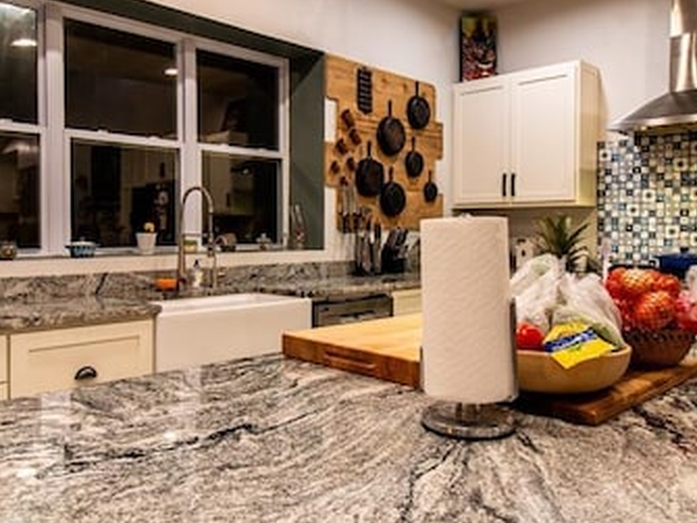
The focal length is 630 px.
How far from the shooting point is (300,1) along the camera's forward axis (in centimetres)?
361

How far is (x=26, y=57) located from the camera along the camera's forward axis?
2.80 metres

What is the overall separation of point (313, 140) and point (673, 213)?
2.27m

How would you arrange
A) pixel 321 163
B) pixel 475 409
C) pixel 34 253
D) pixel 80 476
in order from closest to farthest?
pixel 80 476 → pixel 475 409 → pixel 34 253 → pixel 321 163

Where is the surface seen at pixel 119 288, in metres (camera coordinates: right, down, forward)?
(-1.05, 0.12, 2.86)

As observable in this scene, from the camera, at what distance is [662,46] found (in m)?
4.03

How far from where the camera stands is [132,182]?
10.4 ft

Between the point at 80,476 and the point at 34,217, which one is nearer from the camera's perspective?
the point at 80,476

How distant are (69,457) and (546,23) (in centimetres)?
456

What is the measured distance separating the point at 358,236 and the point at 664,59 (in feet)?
7.25

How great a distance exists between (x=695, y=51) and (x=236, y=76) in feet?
8.88

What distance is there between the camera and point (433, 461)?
2.54ft

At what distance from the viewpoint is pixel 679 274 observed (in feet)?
11.3

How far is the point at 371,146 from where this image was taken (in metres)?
4.10

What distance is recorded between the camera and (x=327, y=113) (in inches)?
149

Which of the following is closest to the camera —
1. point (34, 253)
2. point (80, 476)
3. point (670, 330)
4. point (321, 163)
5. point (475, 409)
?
point (80, 476)

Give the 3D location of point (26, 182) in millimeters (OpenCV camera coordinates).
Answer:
(-1458, -356, 2811)

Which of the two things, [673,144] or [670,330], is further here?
[673,144]

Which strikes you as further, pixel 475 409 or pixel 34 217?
pixel 34 217

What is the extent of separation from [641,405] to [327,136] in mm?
2984

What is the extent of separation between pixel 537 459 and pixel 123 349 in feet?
6.02

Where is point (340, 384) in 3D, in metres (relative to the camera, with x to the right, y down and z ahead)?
(-0.02, 0.22, 1.16)

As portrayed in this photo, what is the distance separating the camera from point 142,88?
3.24 m
